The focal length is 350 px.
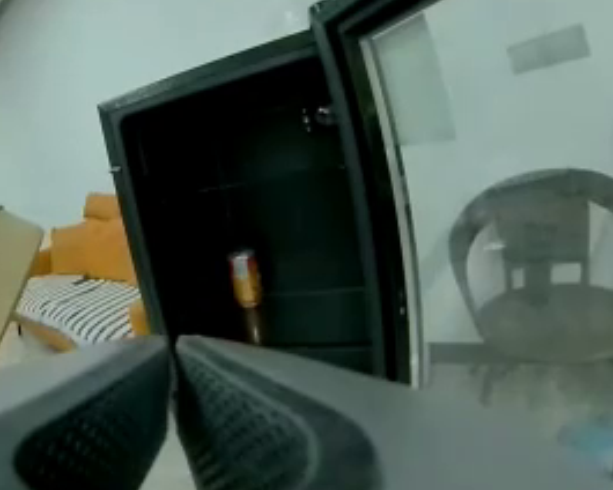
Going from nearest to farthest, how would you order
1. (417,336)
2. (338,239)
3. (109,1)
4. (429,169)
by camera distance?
(429,169) < (417,336) < (338,239) < (109,1)

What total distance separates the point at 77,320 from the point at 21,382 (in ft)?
4.948

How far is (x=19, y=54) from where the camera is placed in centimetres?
174.5

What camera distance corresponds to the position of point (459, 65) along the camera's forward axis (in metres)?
0.260

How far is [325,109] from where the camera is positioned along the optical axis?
427mm

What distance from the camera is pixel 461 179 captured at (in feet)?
1.003

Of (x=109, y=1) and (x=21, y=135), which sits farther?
(x=21, y=135)

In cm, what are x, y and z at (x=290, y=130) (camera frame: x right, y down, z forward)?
(-1.7, -15.8, 48.2)

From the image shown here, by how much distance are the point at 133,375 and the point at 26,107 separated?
2.871 m

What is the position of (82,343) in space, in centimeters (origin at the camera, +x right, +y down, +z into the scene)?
(-80.6, 41.5, 114.3)

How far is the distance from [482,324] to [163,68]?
1.491m

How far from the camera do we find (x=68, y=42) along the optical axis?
1.517m

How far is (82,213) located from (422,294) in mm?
2151

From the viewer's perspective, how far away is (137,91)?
0.410 meters

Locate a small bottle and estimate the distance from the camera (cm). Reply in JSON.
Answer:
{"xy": [246, 280], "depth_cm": 72.7}

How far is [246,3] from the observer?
1069 mm

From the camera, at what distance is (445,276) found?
0.357 metres

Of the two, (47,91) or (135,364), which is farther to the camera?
(47,91)
